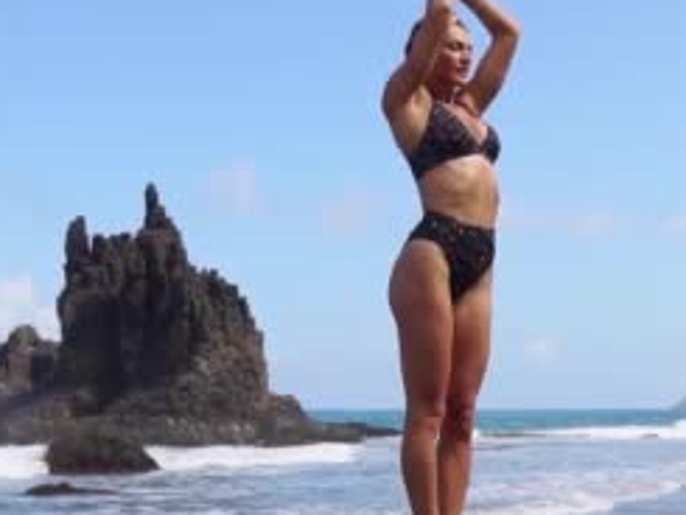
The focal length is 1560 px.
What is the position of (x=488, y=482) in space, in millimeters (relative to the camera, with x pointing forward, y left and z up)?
(29650, -2772, -4287)

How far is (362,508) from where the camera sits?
22591mm

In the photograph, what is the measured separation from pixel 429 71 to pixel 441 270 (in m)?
0.83

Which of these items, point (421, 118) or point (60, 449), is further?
point (60, 449)

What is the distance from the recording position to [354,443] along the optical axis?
187ft

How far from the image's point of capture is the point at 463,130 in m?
6.27

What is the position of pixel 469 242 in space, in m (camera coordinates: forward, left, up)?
(6.12, -0.50, 0.06)

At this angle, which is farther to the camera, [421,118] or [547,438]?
[547,438]

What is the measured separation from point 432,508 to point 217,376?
1901 inches

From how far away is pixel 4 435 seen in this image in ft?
173

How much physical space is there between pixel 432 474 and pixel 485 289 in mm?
763

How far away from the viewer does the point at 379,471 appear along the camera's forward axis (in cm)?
3493

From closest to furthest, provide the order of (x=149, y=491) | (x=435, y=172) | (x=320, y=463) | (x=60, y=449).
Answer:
(x=435, y=172) < (x=149, y=491) < (x=60, y=449) < (x=320, y=463)

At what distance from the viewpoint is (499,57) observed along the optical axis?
21.7 ft

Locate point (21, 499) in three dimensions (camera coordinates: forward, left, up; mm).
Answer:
(26122, 5343, -4022)

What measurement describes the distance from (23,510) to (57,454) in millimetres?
11958

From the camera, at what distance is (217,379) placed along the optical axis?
54.0m

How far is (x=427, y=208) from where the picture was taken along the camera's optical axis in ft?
20.2

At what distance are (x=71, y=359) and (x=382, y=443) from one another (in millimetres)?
11981

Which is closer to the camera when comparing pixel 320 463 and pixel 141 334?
pixel 320 463

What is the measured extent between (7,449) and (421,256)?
149 feet

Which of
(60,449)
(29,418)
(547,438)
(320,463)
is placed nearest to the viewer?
(60,449)

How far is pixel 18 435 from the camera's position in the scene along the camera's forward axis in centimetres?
5261
